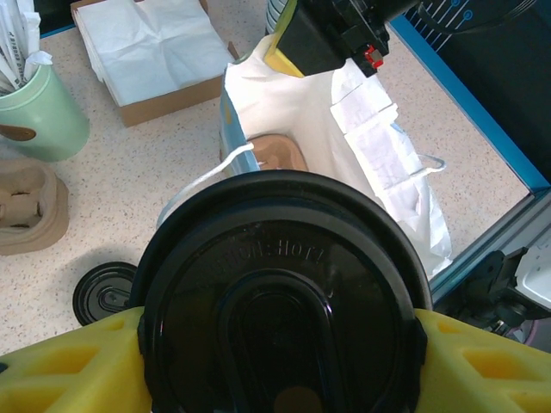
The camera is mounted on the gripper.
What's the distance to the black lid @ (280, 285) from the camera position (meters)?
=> 0.084 meters or so.
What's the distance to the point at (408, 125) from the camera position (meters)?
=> 0.640 meters or so.
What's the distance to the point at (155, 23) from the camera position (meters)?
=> 0.556 meters or so.
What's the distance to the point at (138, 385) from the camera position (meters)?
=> 0.079 meters or so.
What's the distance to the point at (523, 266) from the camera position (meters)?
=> 0.414 meters or so.
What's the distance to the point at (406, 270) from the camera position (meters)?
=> 0.094 meters or so.
